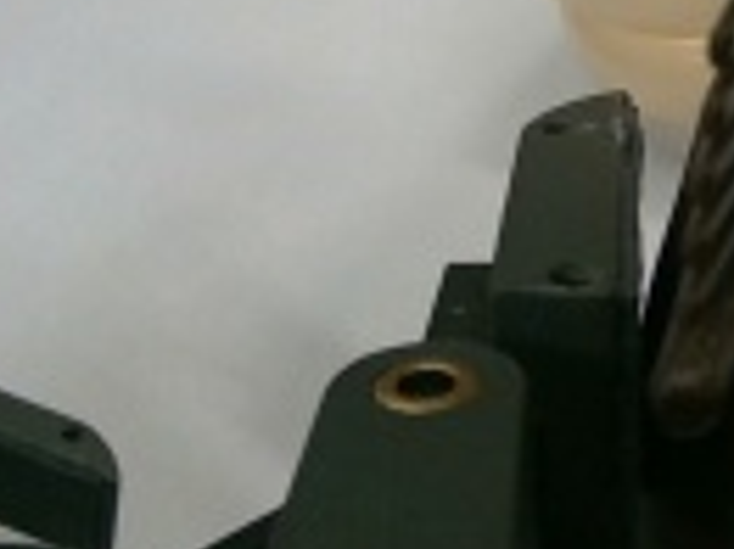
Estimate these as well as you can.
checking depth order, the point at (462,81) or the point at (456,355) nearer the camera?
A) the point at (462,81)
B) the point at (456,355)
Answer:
B
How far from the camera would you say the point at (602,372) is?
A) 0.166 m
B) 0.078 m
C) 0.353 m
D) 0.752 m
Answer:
B
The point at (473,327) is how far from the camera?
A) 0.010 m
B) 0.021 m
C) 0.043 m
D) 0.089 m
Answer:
D
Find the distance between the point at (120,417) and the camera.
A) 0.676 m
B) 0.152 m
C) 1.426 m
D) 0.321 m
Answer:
D
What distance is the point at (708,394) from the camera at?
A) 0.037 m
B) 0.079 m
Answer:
B
